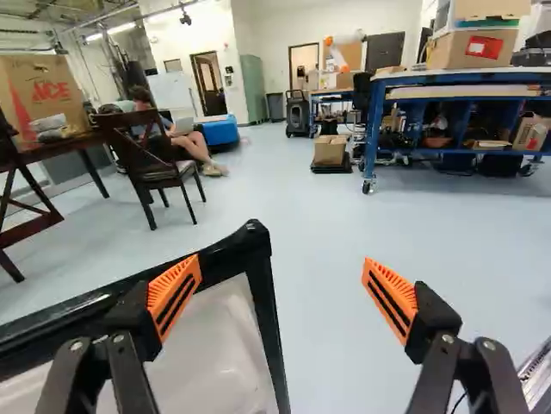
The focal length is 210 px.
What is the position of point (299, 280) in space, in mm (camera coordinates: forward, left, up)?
(1180, -84, -374)

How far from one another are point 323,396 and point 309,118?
4776 millimetres

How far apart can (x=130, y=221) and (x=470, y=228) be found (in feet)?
9.298

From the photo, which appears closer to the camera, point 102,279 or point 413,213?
point 102,279

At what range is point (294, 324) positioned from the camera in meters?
0.959

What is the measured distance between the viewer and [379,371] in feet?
2.554

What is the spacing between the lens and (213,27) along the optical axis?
5.275 meters

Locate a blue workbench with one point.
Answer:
(372, 129)

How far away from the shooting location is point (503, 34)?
52.08 inches

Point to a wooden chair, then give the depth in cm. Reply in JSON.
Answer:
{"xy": [151, 159], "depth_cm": 156.6}

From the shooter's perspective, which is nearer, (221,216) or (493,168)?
(221,216)

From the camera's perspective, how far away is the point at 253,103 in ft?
20.920

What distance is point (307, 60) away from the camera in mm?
6230

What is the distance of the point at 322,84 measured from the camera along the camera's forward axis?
455.1 centimetres

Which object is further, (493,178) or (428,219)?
(493,178)

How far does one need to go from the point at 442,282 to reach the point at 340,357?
721 millimetres

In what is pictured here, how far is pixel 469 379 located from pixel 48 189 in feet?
13.020

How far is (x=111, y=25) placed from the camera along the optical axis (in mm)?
5317

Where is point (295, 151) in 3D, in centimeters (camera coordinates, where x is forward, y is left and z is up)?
(369.6, -20.1, 115.0)
